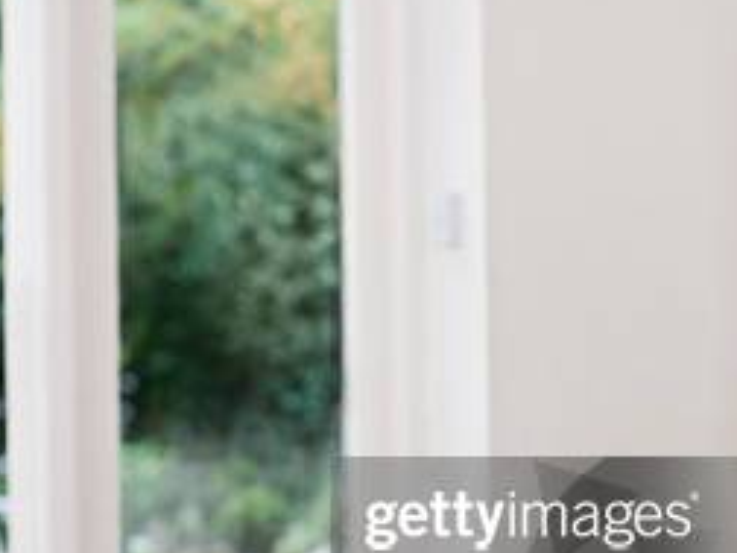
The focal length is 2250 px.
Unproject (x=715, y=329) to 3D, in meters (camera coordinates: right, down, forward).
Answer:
(0.63, 0.10, 4.16)

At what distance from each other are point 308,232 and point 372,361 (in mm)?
295

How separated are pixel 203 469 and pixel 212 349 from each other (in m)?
0.24

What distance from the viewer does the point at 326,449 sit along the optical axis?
443 cm

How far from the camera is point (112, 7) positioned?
422 cm

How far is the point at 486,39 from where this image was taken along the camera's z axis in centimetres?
404

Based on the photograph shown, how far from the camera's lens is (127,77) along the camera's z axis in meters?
4.29

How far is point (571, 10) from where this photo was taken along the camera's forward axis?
4094 millimetres

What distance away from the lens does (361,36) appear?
171 inches

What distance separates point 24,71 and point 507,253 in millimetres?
952

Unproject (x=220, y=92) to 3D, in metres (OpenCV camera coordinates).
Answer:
(-0.29, -0.36, 4.41)

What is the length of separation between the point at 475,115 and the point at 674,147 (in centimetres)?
38

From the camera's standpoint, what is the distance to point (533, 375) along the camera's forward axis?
13.3 feet

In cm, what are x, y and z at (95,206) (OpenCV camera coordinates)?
(-51, -13, 421)

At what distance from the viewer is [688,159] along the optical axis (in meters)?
4.15

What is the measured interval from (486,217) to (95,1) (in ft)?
2.78

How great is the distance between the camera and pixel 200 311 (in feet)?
14.5

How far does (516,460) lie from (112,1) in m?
1.14
